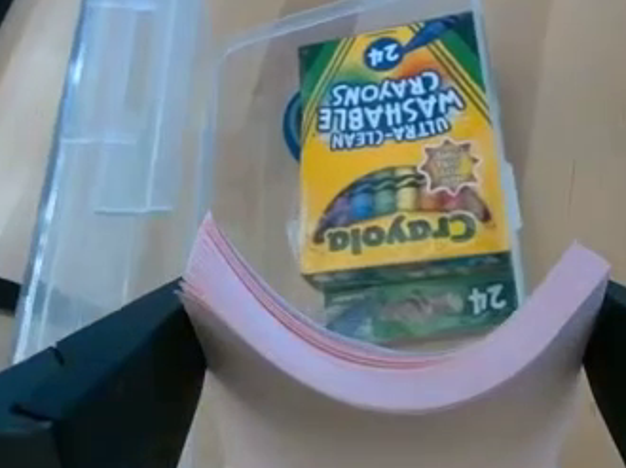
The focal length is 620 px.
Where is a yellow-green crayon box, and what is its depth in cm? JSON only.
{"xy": [403, 199], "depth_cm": 21.2}
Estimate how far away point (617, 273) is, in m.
0.21
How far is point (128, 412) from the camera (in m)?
0.07
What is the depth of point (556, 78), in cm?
25.1
